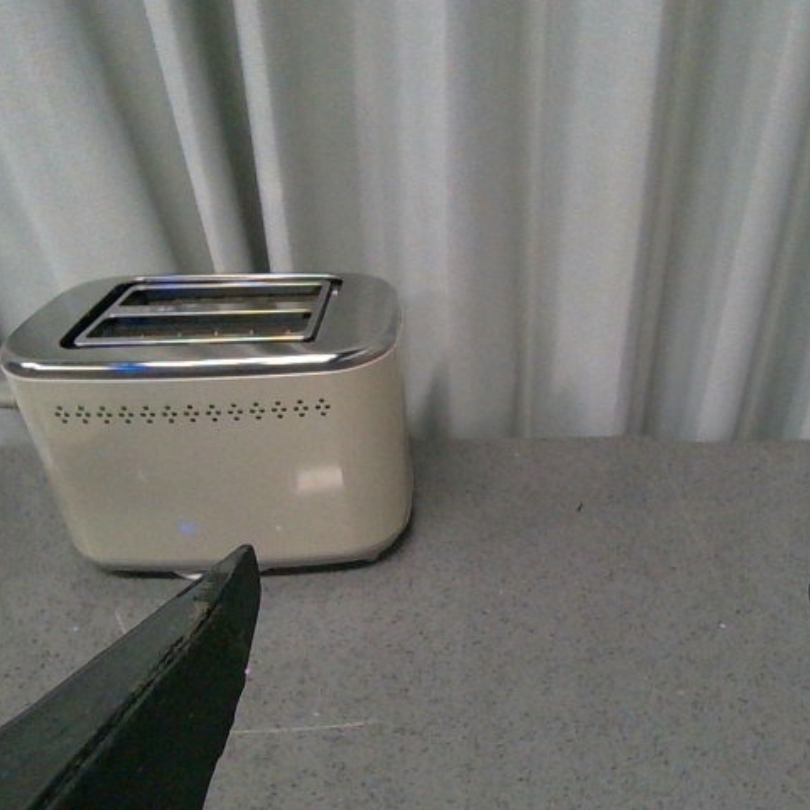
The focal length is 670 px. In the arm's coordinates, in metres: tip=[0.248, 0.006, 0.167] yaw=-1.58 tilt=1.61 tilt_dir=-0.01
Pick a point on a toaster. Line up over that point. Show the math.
Toaster: pixel (208, 414)
Spot straight below the gripper: below the image
Gap right in the image ~ -0.173 m
Gap up in the image ~ 0.285 m
Image right, in the arm's axes = (cos(yaw), sin(yaw)) = (cos(-1.58), sin(-1.58)) = (-0.009, -1.000)
Image up, in the arm's axes = (-sin(yaw), cos(yaw)) = (1.000, -0.009)
Move = gap right * image right + gap up * image up = -0.173 * (-0.009, -1.000) + 0.285 * (1.000, -0.009) = (0.287, 0.170) m
Goal = tip + move = (0.248, 0.006) + (0.287, 0.170) = (0.535, 0.176) m
Distance to move = sqrt(0.287**2 + 0.170**2) = 0.334 m
Already lined up (within 0.02 m)? 0.334 >= 0.02, so no
